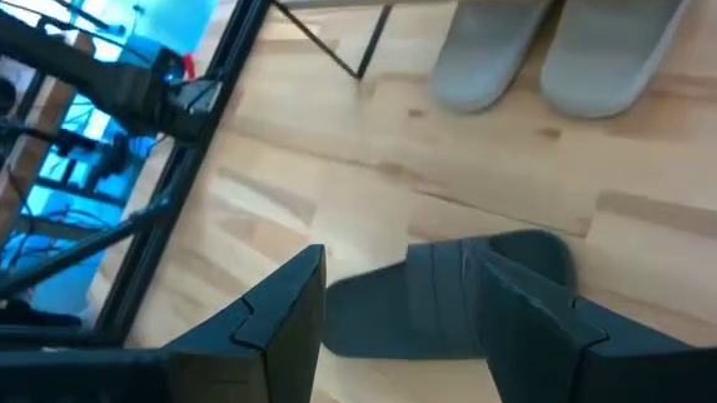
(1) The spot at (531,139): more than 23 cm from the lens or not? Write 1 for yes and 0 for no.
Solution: 1
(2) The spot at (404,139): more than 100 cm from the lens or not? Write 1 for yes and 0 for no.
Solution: 0
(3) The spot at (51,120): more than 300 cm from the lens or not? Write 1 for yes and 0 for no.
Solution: 0
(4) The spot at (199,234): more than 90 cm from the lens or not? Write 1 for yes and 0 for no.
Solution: 0
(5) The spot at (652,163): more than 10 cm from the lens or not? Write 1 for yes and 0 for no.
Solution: 1
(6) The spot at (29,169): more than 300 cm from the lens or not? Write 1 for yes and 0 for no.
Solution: 0
